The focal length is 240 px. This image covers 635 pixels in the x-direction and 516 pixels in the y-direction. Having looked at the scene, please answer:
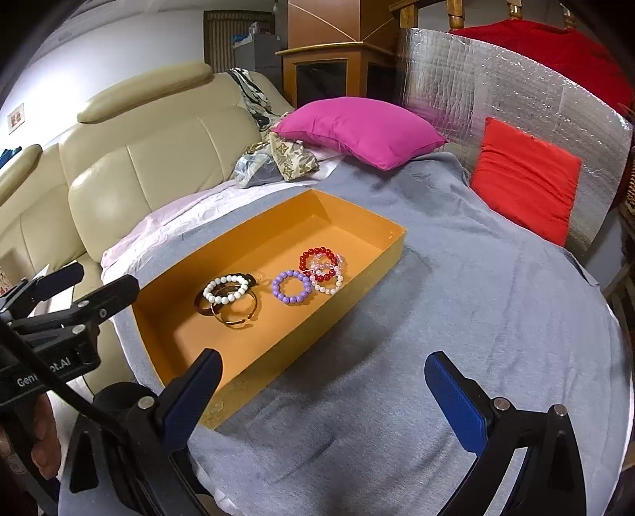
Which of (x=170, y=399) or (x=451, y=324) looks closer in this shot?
(x=170, y=399)

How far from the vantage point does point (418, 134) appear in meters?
0.519

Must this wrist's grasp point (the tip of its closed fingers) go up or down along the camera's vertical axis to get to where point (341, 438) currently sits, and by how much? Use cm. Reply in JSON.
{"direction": "down", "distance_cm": 12.3}

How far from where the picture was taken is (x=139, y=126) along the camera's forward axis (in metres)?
0.462

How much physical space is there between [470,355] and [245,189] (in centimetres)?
64.2

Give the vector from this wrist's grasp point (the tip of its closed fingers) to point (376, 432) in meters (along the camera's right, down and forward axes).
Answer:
(0.054, 0.118, 0.078)

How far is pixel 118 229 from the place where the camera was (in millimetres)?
464

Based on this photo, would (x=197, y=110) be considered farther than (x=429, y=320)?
Yes

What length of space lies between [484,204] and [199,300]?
74.4cm

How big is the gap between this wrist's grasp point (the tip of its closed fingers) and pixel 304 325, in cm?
11.4

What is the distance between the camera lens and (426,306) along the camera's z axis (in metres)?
0.318

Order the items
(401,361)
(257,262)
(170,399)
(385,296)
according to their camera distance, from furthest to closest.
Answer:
(257,262), (385,296), (401,361), (170,399)

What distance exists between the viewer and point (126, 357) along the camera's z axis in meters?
0.268

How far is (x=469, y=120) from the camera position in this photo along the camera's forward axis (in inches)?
26.32

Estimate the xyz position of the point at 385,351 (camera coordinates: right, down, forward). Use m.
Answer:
(0.077, 0.086, 0.275)

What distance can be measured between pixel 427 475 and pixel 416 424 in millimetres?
60

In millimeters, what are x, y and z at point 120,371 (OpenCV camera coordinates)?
(-313, 144, 264)

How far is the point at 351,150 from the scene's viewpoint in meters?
0.487

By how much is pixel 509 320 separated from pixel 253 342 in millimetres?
371

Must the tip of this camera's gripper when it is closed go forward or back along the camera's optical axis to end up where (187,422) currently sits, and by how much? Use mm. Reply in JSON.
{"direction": "back", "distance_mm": 60}

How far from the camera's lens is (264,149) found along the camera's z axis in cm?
64.3

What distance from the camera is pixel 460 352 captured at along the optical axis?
262mm

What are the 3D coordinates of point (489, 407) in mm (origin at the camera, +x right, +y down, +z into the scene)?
(59, 45, 61)

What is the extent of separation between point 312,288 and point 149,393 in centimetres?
26.8

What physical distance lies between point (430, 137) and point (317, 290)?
562 mm

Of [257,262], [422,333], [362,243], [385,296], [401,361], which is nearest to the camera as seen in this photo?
[401,361]

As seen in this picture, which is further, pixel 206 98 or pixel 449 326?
pixel 206 98
